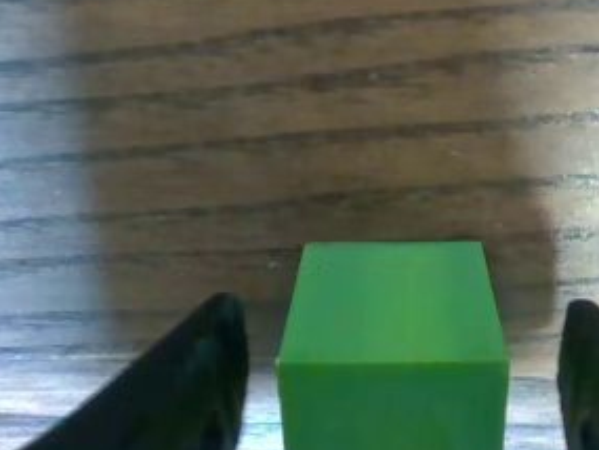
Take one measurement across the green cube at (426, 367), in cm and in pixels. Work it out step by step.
Actual size ~ 2.6 cm
Edge pixels: (278, 367), (509, 367)
Apparent size = 509 - 278 = 231 px
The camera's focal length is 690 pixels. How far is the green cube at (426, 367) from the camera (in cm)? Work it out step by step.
Depth = focal length * actual size / apparent size = 690 * 2.6 / 231 = 7.8 cm
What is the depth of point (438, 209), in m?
0.103
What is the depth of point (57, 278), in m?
0.106
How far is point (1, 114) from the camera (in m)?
0.097
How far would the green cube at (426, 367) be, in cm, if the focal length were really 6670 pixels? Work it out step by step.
Depth = focal length * actual size / apparent size = 6670 * 2.6 / 231 = 75.1 cm
